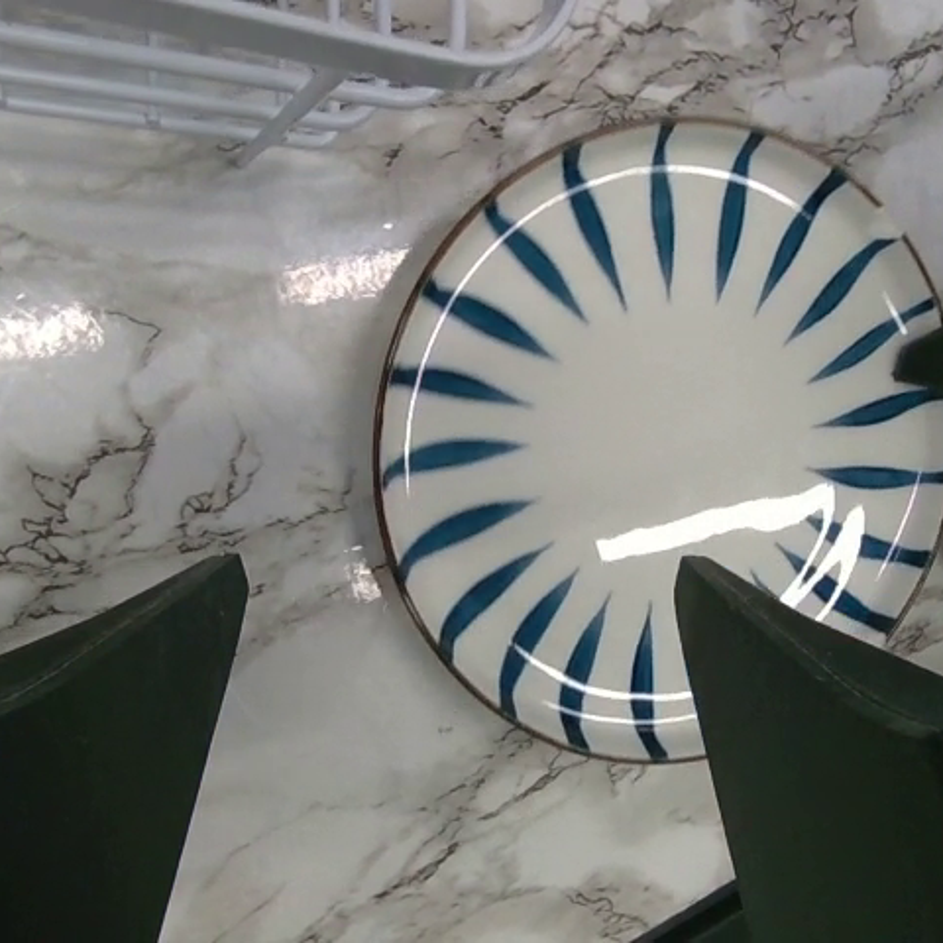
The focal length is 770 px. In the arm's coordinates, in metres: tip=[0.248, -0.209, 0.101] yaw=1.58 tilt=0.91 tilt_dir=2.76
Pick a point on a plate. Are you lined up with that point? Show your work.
Plate: pixel (645, 348)
Spot straight below the gripper: (341, 530)
Offset right in the image ~ 0.095 m
Offset up in the image ~ 0.055 m
Image right, in the arm's axes = (cos(yaw), sin(yaw)) = (cos(1.58), sin(1.58)) = (-0.009, 1.000)
Image up, in the arm's axes = (-sin(yaw), cos(yaw)) = (-1.000, -0.009)
Move = offset right * image right + offset up * image up = 0.095 * (-0.009, 1.000) + 0.055 * (-1.000, -0.009) = (-0.056, 0.095) m
Goal = tip + move = (0.248, -0.209) + (-0.056, 0.095) = (0.192, -0.114) m
Length of the move = sqrt((-0.056)**2 + 0.095**2) = 0.110 m
Lined up (within 0.02 m)? 0.110 >= 0.02, so no
